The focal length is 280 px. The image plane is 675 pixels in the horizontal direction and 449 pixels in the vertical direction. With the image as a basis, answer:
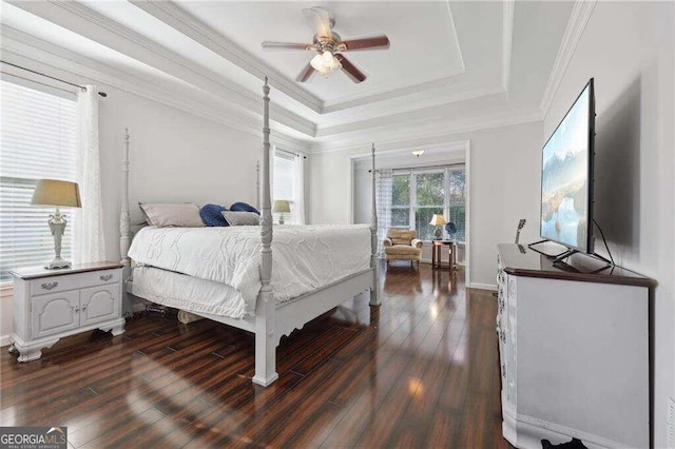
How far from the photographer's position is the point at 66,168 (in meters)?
2.66

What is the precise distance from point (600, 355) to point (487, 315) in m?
1.97

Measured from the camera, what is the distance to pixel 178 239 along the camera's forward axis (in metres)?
2.42

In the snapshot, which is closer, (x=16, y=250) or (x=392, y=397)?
(x=392, y=397)

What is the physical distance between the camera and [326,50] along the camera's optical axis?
252 centimetres

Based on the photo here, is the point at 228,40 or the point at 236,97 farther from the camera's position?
the point at 236,97

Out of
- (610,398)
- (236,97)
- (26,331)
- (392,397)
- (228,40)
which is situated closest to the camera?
(610,398)

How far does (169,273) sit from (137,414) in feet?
4.09

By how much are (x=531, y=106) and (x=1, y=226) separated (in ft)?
19.3

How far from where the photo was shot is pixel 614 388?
1.17m

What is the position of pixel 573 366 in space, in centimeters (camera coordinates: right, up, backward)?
(104, -63, -124)

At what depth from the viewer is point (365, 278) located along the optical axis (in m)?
3.23

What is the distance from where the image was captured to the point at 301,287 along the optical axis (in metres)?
2.15

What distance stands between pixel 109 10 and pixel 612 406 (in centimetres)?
414

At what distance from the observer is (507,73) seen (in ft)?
10.2

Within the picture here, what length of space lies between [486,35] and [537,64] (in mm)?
668

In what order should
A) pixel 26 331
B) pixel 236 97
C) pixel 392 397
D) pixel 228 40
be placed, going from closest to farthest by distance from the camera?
pixel 392 397, pixel 26 331, pixel 228 40, pixel 236 97

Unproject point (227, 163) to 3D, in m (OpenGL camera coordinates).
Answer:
(-1.66, 0.91, -4.21)

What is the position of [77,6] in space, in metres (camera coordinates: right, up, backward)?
(-2.12, 1.78, -2.28)

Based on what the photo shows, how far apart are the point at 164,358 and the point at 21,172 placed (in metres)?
2.03

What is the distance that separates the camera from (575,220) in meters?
1.46

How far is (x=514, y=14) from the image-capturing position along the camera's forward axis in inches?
84.0
